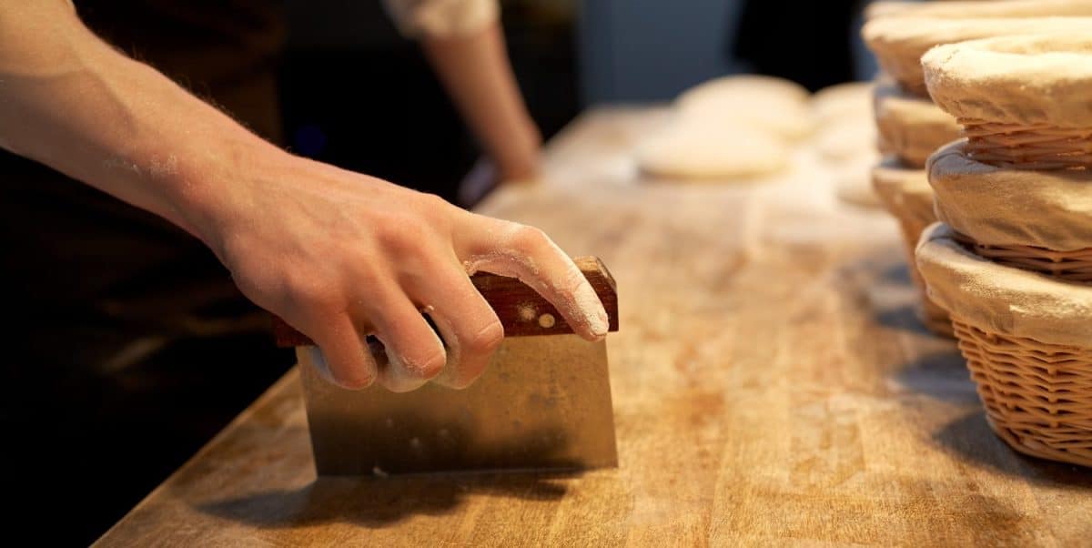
Depth to the brown wooden handle near 509,306, please.
Answer:
Estimated at 0.749 m.
Estimate the distance that separates the bench scraper near 484,415 and the brown wooden handle near 509,306.
Answer:
Best guess: 0.073 m.
Sanity check: how long is the bench scraper really?
Answer:
It measures roughly 0.147 m.
